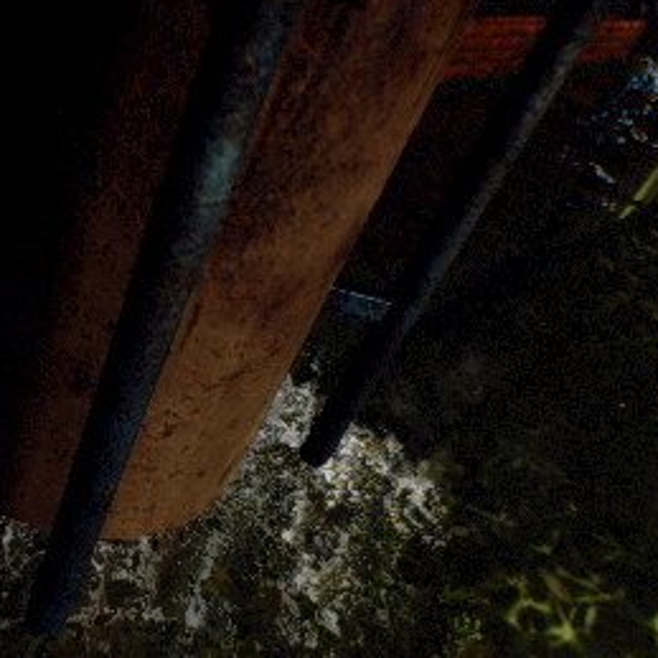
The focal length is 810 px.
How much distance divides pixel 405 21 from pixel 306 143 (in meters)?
0.24

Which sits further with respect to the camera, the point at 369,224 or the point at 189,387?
the point at 369,224

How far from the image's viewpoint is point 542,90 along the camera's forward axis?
1.94 meters

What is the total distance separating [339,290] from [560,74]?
2.24 ft

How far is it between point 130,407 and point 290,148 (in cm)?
52

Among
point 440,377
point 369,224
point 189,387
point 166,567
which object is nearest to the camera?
point 189,387

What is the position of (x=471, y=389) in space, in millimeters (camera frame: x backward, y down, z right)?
(-10525, 809, 1621)

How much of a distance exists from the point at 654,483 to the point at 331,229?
1094cm

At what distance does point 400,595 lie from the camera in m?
7.67

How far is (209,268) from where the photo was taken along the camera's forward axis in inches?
61.2

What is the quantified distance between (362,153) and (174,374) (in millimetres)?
572

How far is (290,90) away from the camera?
1.39 meters

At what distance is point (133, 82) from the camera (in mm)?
1327

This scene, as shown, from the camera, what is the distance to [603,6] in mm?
1863

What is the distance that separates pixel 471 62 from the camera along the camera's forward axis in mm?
6852

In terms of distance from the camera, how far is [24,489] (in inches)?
72.2

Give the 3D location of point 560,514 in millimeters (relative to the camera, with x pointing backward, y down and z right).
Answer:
(-9962, 2202, 2546)

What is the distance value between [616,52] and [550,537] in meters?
5.15

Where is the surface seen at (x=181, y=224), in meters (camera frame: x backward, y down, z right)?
(-1.14, -0.14, -0.21)

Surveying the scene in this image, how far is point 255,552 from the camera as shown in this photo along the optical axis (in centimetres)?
220

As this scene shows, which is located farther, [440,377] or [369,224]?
[440,377]

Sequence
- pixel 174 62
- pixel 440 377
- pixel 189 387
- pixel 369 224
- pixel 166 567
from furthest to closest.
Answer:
pixel 440 377
pixel 369 224
pixel 166 567
pixel 189 387
pixel 174 62

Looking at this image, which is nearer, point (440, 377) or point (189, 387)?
point (189, 387)
